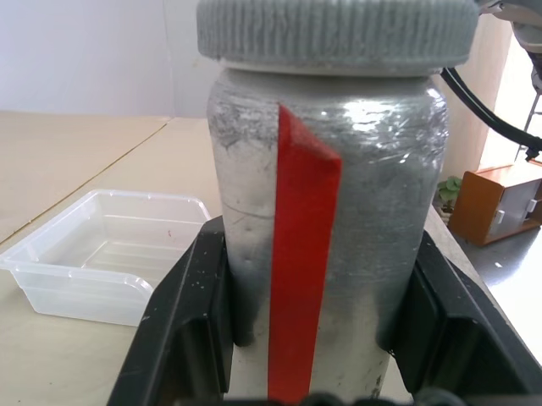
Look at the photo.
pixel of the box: (105, 251)
